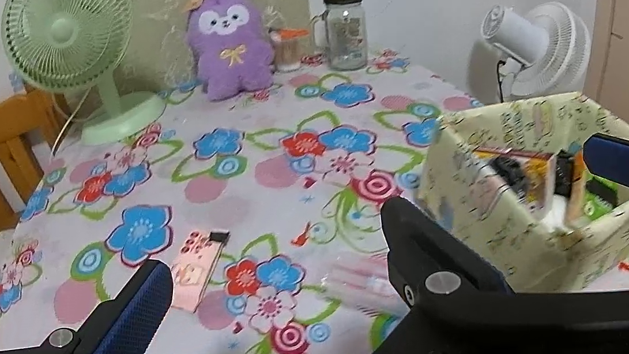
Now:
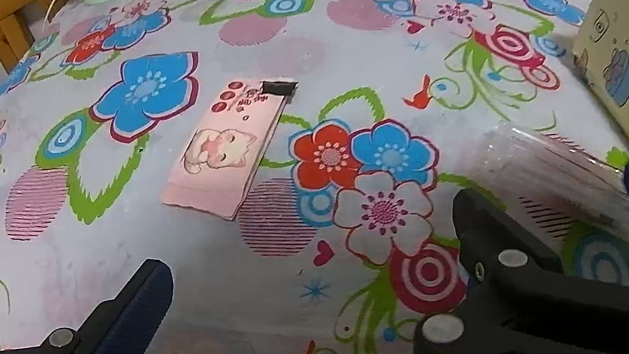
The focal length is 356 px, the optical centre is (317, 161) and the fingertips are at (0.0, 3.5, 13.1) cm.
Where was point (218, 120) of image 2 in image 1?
[184, 258]
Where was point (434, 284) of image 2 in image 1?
[292, 342]
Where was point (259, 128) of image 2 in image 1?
[207, 263]
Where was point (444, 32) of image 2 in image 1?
[329, 184]
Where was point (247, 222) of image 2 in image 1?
[200, 313]
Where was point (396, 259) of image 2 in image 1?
[273, 330]
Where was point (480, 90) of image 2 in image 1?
[340, 230]
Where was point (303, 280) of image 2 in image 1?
[227, 340]
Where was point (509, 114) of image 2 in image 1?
[356, 243]
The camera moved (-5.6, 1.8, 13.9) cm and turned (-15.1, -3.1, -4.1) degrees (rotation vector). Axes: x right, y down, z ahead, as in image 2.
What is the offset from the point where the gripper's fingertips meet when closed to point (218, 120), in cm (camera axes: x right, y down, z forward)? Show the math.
Same point in image 1: (184, 258)
Lens distortion: too large to triangulate
Depth by eye ~ 17.5 cm
Right of the camera ~ -5.0 cm
Down from the camera ~ -2.1 cm
From the fingertips = (right, down, depth) - fingertips = (-5.0, -2.1, 17.5) - (0.0, 3.5, 13.1) = (-5.0, -5.6, 4.4) cm
Between the fingers? no
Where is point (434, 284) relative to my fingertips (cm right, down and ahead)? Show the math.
Same point in image 1: (292, 342)
Lens distortion: too large to triangulate
Depth by eye ~ 12.1 cm
Right of the camera ~ 4.3 cm
Down from the camera ~ 4.5 cm
From the fingertips = (right, down, depth) - fingertips = (4.3, 4.5, 12.1) - (0.0, 3.5, 13.1) = (4.3, 1.0, -1.0) cm
Between the fingers? maybe
